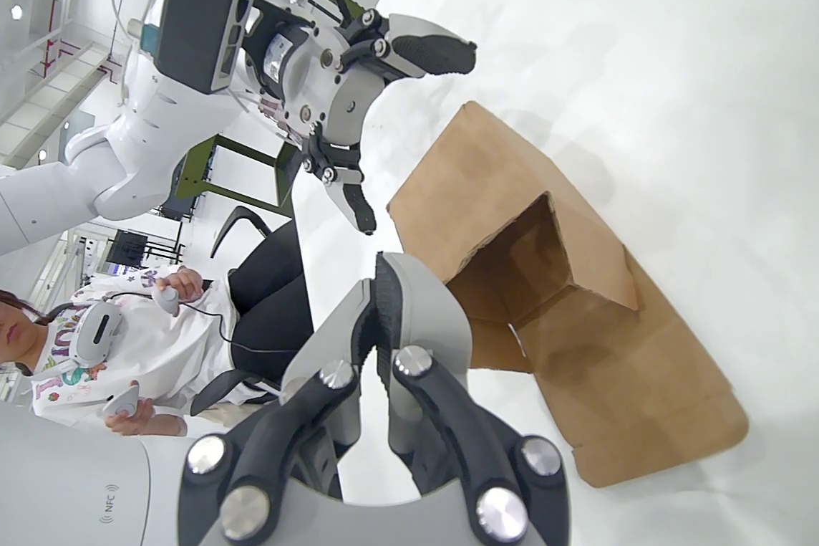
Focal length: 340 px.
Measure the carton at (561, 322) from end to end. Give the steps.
Real size ≈ 19.9 cm
Edge pixels: (425, 154), (677, 465)
Size in pixels = sqrt((677 - 425)^2 + (465 - 154)^2) = 400 px
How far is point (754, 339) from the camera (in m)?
0.131
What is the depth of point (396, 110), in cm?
40.4
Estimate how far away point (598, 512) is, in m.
0.163
